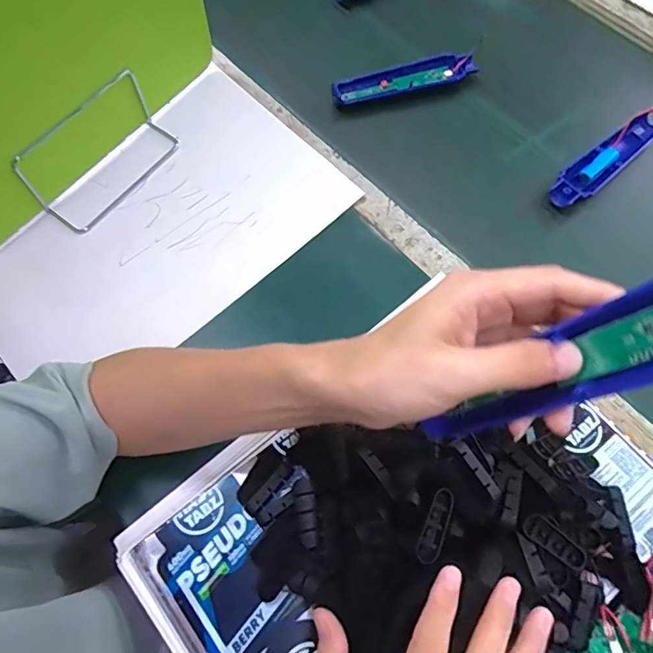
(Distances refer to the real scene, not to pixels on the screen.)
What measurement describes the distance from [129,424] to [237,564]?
0.14 m

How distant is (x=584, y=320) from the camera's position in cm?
23.4

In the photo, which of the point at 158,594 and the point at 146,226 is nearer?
the point at 158,594

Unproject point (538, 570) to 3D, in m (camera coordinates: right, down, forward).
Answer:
(0.146, 0.168, 0.357)

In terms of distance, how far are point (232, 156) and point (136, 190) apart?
0.352ft

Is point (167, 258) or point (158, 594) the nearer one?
point (158, 594)

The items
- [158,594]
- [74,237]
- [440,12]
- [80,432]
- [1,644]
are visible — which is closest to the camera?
[1,644]

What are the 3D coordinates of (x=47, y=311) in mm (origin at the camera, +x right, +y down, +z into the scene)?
(-279, -16, 501)

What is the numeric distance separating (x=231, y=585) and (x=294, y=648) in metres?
0.06

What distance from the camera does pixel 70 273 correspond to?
0.49 metres

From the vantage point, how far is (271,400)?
30.1 centimetres

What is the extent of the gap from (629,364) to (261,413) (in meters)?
0.20

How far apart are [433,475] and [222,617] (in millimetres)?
190

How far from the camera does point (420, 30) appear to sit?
2.465ft

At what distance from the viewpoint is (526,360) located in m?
0.24

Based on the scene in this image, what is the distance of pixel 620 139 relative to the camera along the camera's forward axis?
0.56m

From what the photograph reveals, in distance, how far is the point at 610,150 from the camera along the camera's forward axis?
553 mm

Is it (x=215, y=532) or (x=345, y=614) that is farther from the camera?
(x=215, y=532)

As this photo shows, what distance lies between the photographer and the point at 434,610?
12.01 inches

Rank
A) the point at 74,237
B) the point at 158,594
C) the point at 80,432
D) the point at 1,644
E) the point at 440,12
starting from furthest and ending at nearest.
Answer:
the point at 440,12 > the point at 74,237 > the point at 158,594 > the point at 80,432 > the point at 1,644

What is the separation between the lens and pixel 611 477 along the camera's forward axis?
0.43 m

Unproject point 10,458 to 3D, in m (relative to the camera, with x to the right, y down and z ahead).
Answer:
(-0.183, 0.076, 0.293)
